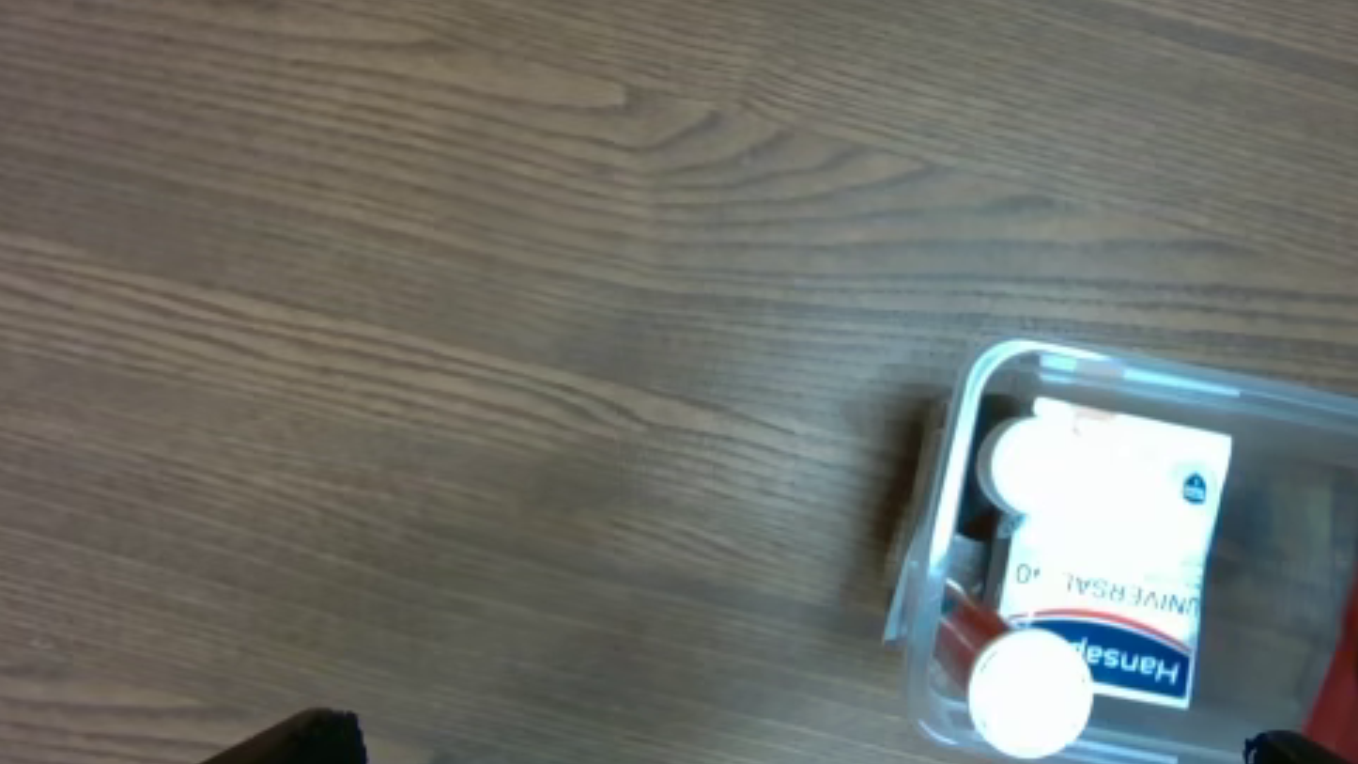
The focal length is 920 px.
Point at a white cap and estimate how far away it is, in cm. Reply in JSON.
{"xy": [1029, 675], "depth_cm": 24.4}
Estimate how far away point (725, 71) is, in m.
0.386
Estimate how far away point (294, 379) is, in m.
0.368
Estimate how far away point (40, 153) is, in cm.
36.4
